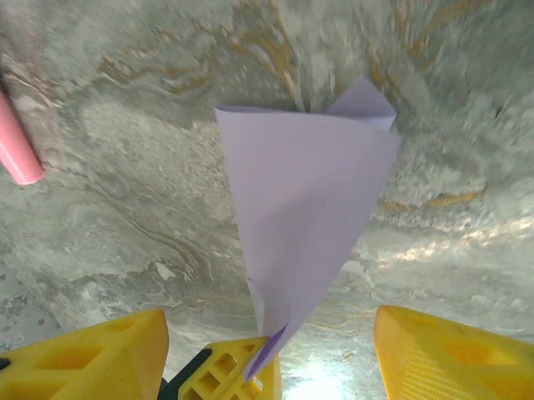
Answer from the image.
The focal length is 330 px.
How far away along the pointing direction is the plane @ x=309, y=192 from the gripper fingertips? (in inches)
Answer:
approximately 2.4 inches
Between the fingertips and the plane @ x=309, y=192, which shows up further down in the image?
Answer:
the fingertips
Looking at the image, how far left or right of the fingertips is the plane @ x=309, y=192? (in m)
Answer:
0.017 metres to the right
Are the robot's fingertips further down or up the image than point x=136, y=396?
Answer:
up
